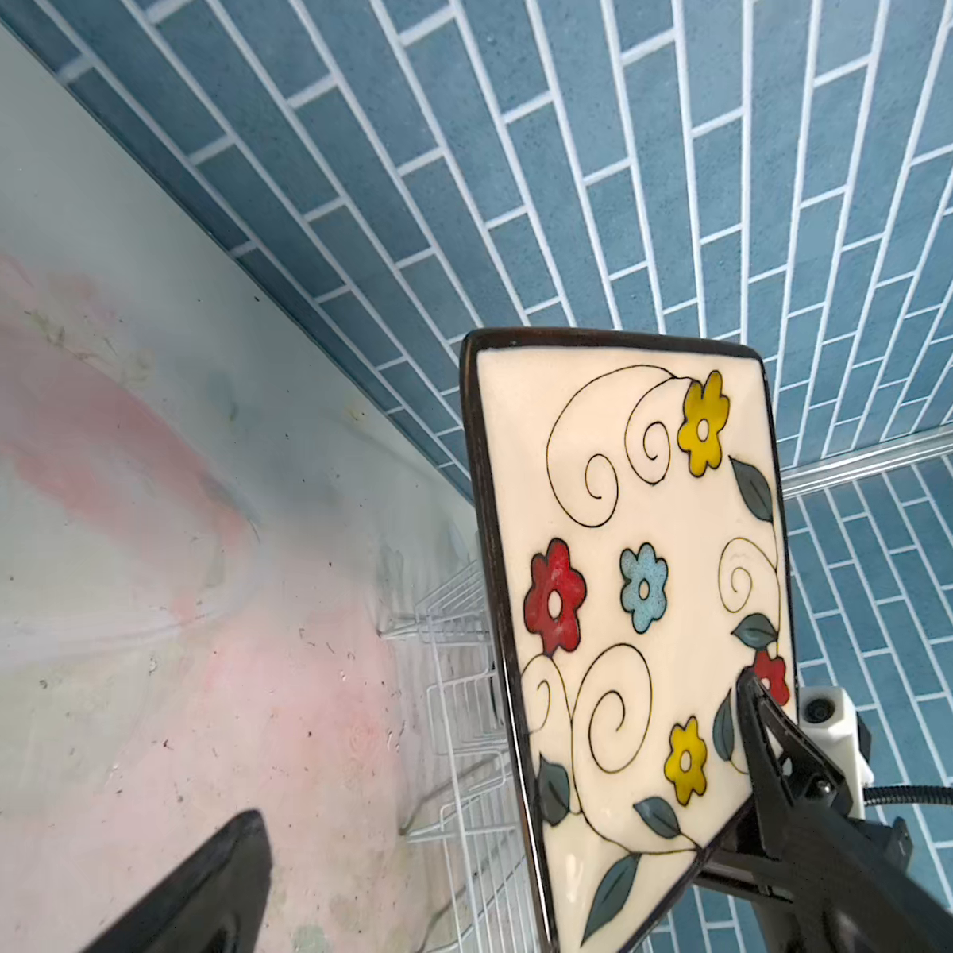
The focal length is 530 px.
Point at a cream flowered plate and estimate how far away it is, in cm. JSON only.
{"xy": [619, 428], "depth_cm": 21.2}
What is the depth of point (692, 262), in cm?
48.2
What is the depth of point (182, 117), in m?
0.339
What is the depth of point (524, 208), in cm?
41.9
